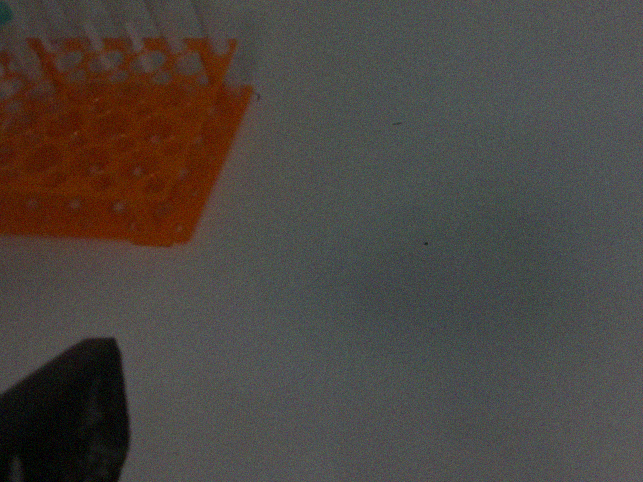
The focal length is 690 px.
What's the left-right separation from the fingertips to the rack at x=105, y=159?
Left 18.4 centimetres.

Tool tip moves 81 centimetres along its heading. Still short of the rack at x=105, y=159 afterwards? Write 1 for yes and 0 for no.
0

